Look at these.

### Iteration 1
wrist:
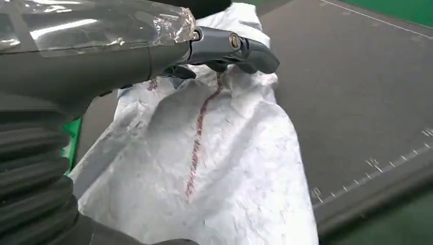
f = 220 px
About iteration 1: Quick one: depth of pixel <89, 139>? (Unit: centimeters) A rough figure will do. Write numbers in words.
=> twenty-nine centimetres

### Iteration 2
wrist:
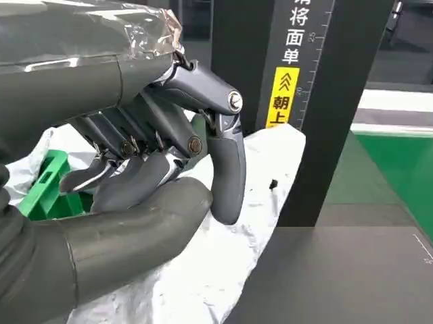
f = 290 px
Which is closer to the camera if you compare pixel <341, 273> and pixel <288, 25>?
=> pixel <288, 25>
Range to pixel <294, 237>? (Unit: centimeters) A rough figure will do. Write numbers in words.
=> thirty-eight centimetres
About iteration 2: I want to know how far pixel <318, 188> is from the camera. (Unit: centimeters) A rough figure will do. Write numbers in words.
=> thirty-six centimetres
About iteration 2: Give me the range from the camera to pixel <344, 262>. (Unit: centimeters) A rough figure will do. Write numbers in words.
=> thirty-five centimetres
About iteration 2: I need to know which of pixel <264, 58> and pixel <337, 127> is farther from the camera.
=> pixel <337, 127>
